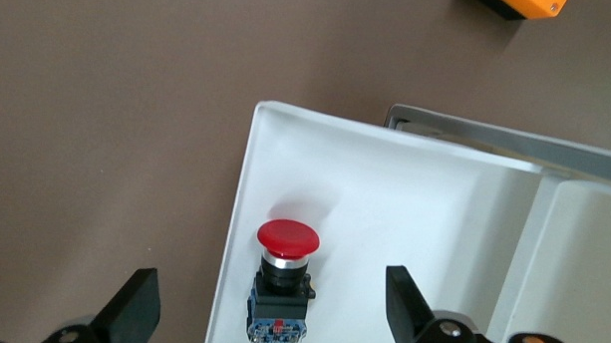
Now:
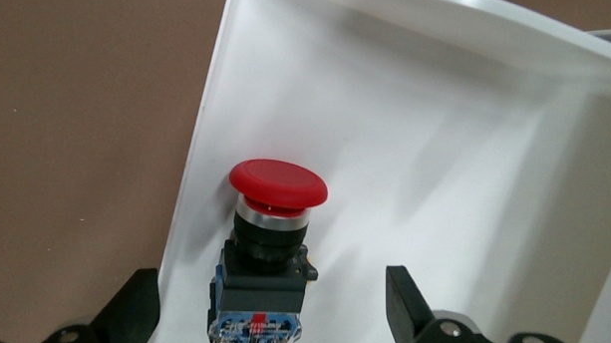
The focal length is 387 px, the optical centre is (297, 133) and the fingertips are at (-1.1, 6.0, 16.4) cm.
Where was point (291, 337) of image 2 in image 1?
[300, 335]
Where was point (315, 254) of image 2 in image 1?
[316, 279]
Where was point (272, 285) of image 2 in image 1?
[286, 302]
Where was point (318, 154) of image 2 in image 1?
[315, 213]
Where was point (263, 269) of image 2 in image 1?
[280, 292]
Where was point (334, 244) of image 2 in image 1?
[329, 272]
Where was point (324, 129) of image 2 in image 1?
[318, 197]
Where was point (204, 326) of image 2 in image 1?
[245, 328]
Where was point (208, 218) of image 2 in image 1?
[245, 258]
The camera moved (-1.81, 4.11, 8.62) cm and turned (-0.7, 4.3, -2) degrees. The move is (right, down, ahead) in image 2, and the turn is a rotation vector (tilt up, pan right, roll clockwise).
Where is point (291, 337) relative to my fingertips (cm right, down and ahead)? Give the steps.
Same point in image 1: (300, 335)
Lens distortion: small
Corrected for the turn = (300, 335) rotated by (0.7, -4.3, 2) degrees = (264, 329)
Parallax in x = 264 − 291 = -27 px
Pixels from centre = 264 − 297 = -33 px
Depth = (focal length × move right − pixels from centre × move ahead) ÷ parallax = (387 × (-1.81) − (-33) × 8.62) ÷ (-27) = (-700.47 − (-284.46)) ÷ (-27) = -416.01 ÷ (-27) = 15.4 cm
Right of the camera = (x − centre x) × depth ÷ focal length = (291 − 297) × 15.4 ÷ 387 = -0.2 cm
Down from the camera = (y − centre y) × depth ÷ focal length = (337 − 133) × 15.4 ÷ 387 = 8.1 cm
Offset = (right, down, depth) − fingertips = (-0.2, 8.1, 15.4) − (-1.1, 6.0, 16.4) = (0.9, 2.1, -1.0) cm
Between the fingers? no
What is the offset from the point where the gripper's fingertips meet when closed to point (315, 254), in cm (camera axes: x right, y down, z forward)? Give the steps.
Same point in image 1: (316, 279)
Lens distortion: small
Corrected for the turn = (316, 279) rotated by (0.7, -4.3, 2) degrees = (282, 274)
Parallax in x = 282 − 315 = -33 px
Pixels from centre = 282 − 297 = -15 px
Depth = (focal length × move right − pixels from centre × move ahead) ÷ parallax = (387 × (-1.81) − (-15) × 8.62) ÷ (-33) = (-700.47 − (-129.3)) ÷ (-33) = -571.17 ÷ (-33) = 17.3 cm
Right of the camera = (x − centre x) × depth ÷ focal length = (315 − 297) × 17.3 ÷ 387 = 0.8 cm
Down from the camera = (y − centre y) × depth ÷ focal length = (254 − 133) × 17.3 ÷ 387 = 5.4 cm
Offset = (right, down, depth) − fingertips = (0.8, 5.4, 17.3) − (-1.1, 6.0, 16.4) = (1.9, -0.6, 0.9) cm
Between the fingers? maybe
